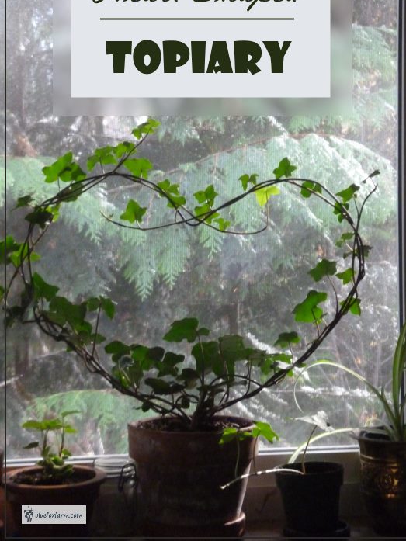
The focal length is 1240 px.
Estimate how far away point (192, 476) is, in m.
1.505
